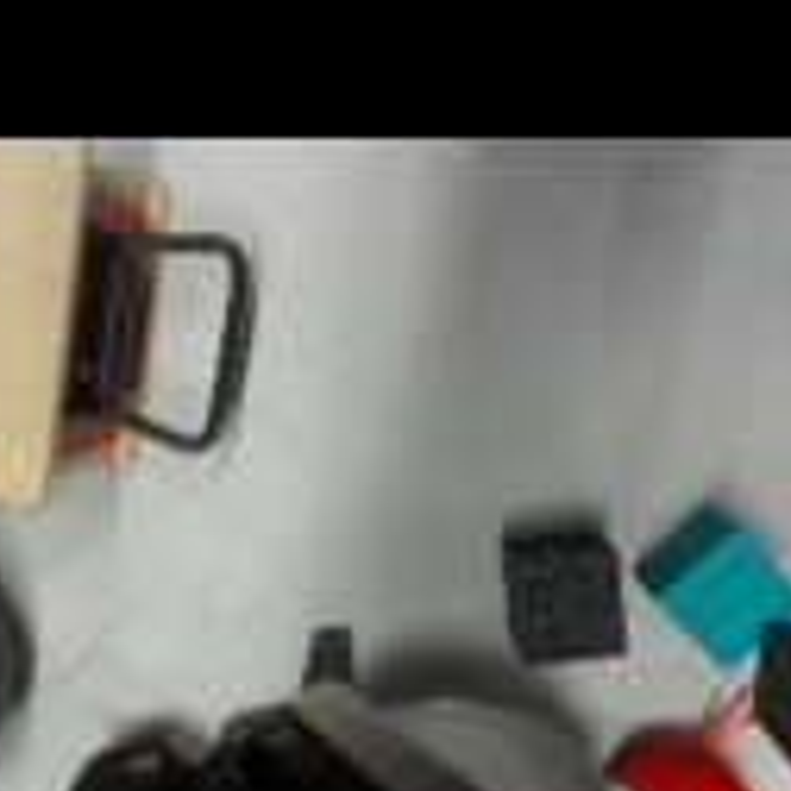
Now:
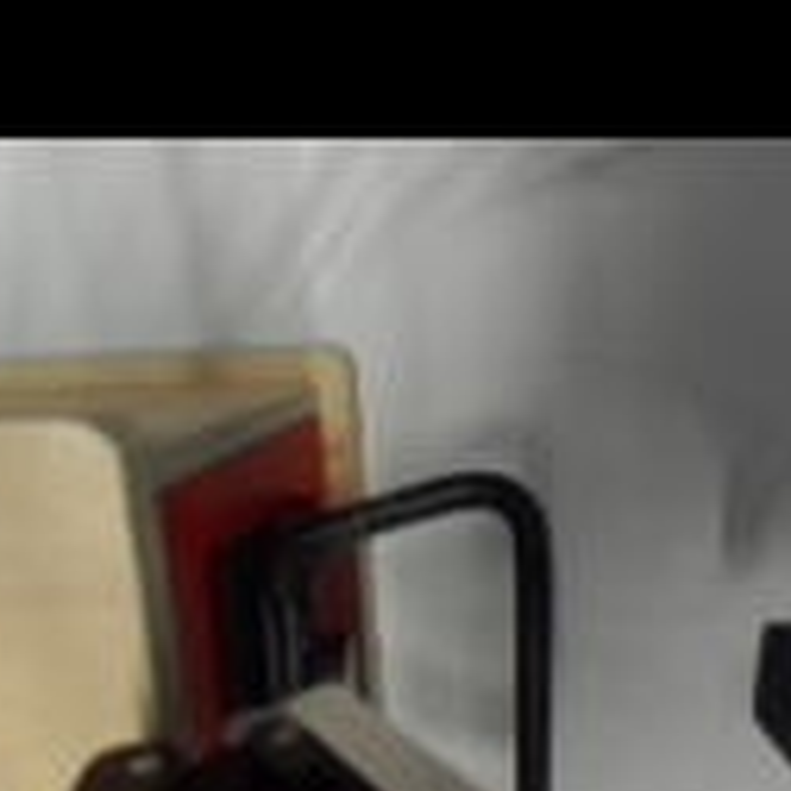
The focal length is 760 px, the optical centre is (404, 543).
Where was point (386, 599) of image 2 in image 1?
[164, 328]
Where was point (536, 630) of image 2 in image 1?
[235, 316]
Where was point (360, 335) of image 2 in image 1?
[180, 181]
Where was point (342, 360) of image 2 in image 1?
[168, 189]
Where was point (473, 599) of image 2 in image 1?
[211, 336]
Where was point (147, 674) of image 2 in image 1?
[73, 236]
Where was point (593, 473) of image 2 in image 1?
[281, 280]
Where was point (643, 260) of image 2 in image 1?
[318, 183]
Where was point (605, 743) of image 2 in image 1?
[265, 428]
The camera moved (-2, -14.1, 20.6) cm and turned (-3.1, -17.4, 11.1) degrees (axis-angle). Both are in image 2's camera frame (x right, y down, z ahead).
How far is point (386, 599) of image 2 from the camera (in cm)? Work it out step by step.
In image 1: (164, 328)
Lens distortion: small
With the camera's turn undone = (164, 328) rotated by (3.1, 17.4, -11.1) degrees = (361, 323)
Parallax in y = 323 − 599 = -276 px
Pixels from centre = 323 − 543 = -220 px
Depth = (focal length × move down − pixels from centre × move ahead) ÷ parallax = (760 × (-14.1) − (-220) × 20.6) ÷ (-276) = (-10716 − (-4532)) ÷ (-276) = -6184 ÷ (-276) = 22.4 cm
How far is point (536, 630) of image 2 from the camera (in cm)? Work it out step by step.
In image 1: (235, 316)
Lens distortion: small
With the camera's turn undone = (235, 316) rotated by (3.1, 17.4, -11.1) degrees = (423, 292)
Parallax in y = 292 − 630 = -338 px
Pixels from centre = 292 − 543 = -251 px
Depth = (focal length × move down − pixels from centre × move ahead) ÷ parallax = (760 × (-14.1) − (-251) × 20.6) ÷ (-338) = (-10716 − (-5170.6)) ÷ (-338) = -5545.4 ÷ (-338) = 16.4 cm
